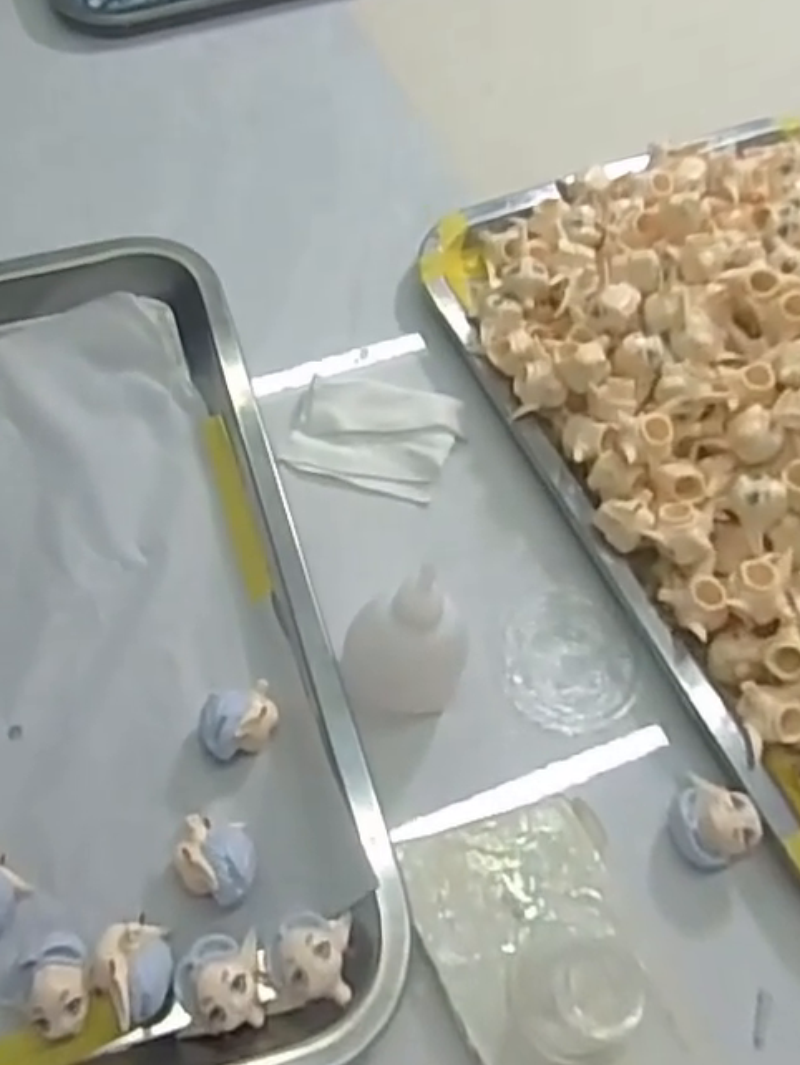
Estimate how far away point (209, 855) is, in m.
0.31
